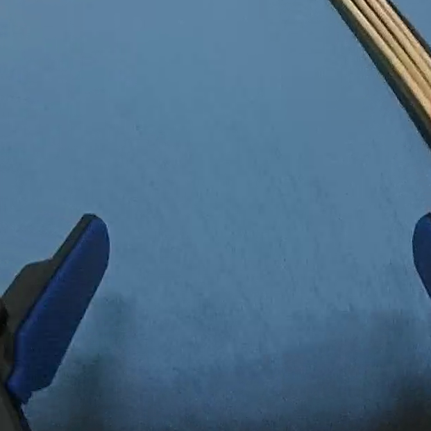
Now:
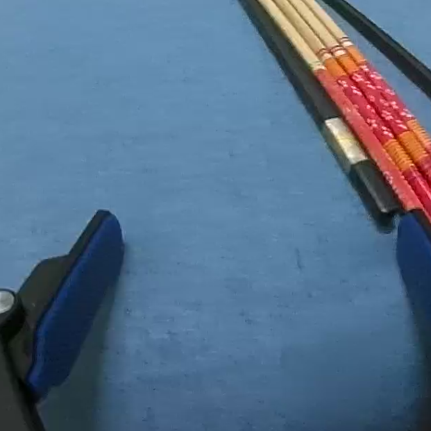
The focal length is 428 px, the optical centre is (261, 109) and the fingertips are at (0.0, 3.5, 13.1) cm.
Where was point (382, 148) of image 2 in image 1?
out of view
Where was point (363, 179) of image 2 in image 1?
out of view
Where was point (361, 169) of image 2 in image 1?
out of view
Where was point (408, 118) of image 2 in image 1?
out of view
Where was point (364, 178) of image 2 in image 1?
out of view
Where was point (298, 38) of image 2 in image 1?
[418, 89]
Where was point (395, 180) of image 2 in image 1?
out of view
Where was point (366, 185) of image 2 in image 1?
out of view
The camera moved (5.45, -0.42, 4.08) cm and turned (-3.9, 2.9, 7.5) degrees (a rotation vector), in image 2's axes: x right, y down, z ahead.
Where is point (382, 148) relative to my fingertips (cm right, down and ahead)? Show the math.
In image 1: out of view, so can't triangulate
Estimated depth ≈ 13.9 cm
Right of the camera ≈ 4.1 cm
Down from the camera ≈ 1.3 cm
From the fingertips = (right, down, depth) - fingertips = (4.1, 1.3, 13.9) - (0.0, 3.5, 13.1) = (4.1, -2.2, 0.8) cm
Would closing now pinch that exact spot? no
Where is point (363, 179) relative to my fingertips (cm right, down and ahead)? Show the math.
In image 1: out of view, so can't triangulate
Estimated depth ≈ 13.0 cm
Right of the camera = (x - centre x) * depth / focal length = (363 - 261) * 13.0 / 428 = 3.1 cm
Down from the camera = (y - centre y) * depth / focal length = (179 - 109) * 13.0 / 428 = 2.1 cm
From the fingertips = (right, down, depth) - fingertips = (3.1, 2.1, 13.0) - (0.0, 3.5, 13.1) = (3.1, -1.4, -0.1) cm
Would closing now pinch that exact spot? maybe
